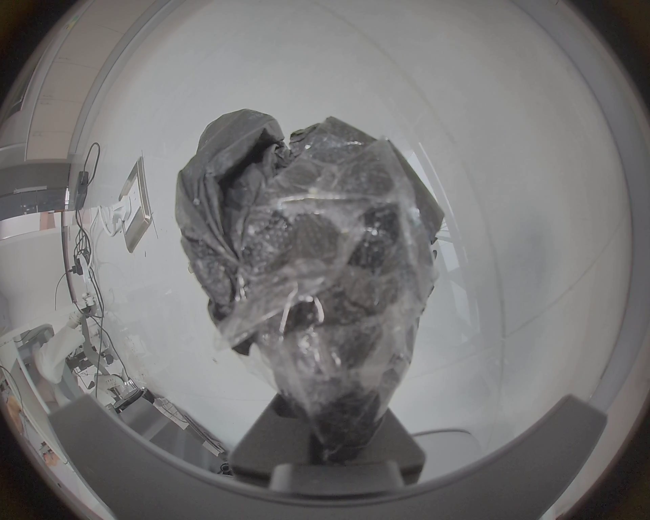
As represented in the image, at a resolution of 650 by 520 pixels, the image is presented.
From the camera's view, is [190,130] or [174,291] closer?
[190,130]

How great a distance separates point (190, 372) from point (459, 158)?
422 mm

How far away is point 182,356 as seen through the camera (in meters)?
0.205

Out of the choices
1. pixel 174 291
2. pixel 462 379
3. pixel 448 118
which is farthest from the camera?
pixel 174 291

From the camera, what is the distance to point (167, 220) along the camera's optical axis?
16.0cm

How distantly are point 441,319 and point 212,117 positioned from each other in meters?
0.281

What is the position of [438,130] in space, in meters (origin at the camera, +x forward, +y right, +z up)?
(0.093, 0.082, 0.094)

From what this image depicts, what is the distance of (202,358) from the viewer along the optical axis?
7.43 inches

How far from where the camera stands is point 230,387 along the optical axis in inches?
7.39

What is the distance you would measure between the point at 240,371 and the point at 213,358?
0.140 ft

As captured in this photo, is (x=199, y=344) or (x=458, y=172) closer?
(x=458, y=172)

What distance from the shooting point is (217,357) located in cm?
18.1

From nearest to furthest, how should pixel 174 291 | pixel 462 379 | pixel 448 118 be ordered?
pixel 448 118 → pixel 462 379 → pixel 174 291

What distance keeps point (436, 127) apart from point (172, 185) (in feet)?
0.860

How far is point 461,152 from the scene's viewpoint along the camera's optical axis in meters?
0.092

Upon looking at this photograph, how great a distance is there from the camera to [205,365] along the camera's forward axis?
191mm

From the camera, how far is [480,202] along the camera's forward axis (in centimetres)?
9.6

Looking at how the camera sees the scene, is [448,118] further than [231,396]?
No

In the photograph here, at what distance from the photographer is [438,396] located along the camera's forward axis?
130 mm

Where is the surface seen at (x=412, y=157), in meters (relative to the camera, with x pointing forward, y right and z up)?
(0.102, 0.060, 0.071)

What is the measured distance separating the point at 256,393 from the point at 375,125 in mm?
298

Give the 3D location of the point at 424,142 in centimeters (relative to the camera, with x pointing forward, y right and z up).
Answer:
(9.7, 7.0, 8.3)

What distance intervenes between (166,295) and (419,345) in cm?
30.2
